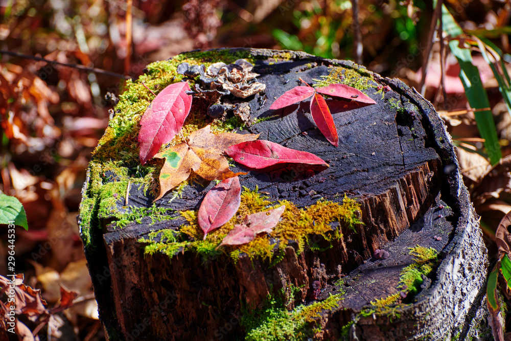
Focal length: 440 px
est. distance the red leaf at [269, 155] to the green grass blade at [472, 88] = 22.2 centimetres
the point at [400, 150] distance from the curled dried plant debris at [225, 77] = 12.0 centimetres
the green grass blade at [472, 88] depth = 37.2 centimetres
